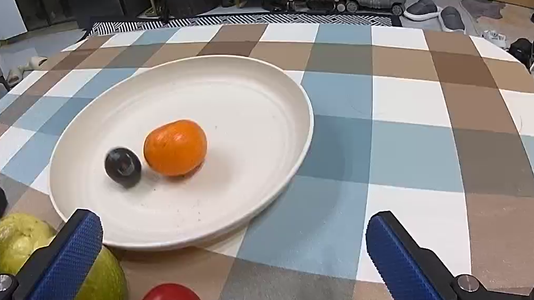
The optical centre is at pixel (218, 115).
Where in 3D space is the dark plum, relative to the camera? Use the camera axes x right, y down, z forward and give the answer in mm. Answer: (-74, 27, 205)
